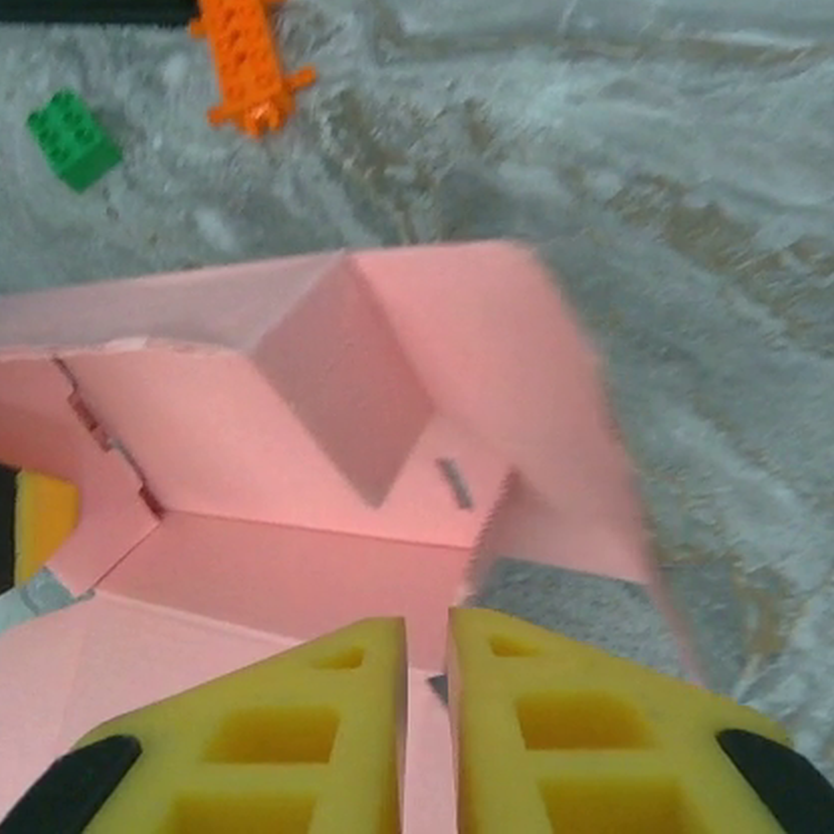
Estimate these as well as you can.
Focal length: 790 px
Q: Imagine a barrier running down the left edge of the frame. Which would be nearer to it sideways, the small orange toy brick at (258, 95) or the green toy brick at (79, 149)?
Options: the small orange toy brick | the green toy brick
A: the green toy brick
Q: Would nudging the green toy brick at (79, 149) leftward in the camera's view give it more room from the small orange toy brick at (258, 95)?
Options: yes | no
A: yes
